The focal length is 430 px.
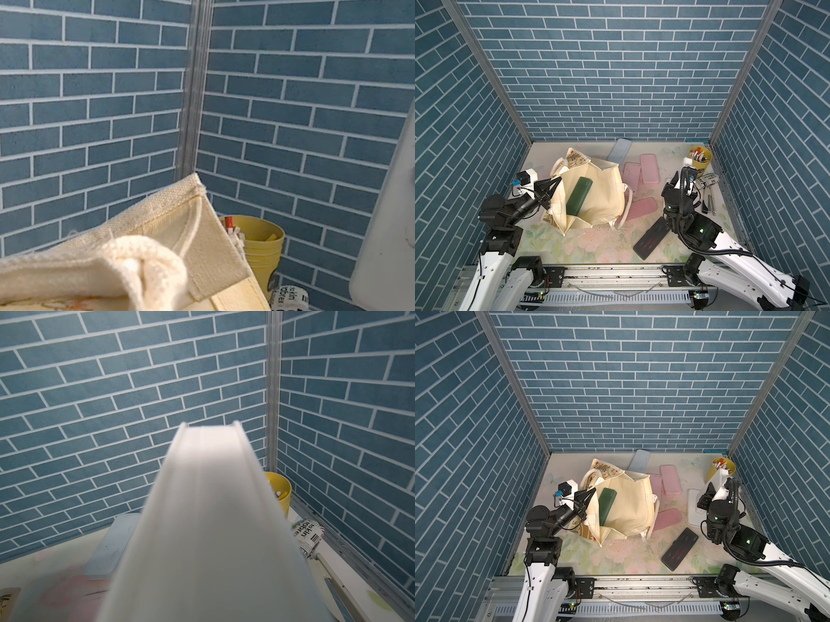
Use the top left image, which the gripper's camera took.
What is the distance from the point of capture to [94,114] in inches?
30.36

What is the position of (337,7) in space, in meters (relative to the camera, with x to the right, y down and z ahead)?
(0.202, -0.227, 0.844)

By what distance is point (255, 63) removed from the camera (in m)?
0.929

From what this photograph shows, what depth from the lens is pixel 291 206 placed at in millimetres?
920

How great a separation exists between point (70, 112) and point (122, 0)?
0.686ft

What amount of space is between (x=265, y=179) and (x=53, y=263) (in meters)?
0.857

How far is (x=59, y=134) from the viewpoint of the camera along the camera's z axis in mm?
708

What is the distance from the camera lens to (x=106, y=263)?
0.093 m

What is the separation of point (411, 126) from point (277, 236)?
0.333 metres

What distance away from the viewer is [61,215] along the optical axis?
745 millimetres

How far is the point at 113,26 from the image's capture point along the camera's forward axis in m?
0.772

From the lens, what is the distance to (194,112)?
3.264 ft

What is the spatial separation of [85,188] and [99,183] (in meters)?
0.035

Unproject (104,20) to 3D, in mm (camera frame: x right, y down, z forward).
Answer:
(-185, -217, 750)

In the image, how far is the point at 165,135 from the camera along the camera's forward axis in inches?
37.79

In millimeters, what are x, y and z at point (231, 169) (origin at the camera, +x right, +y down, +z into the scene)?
(41, 36, 981)
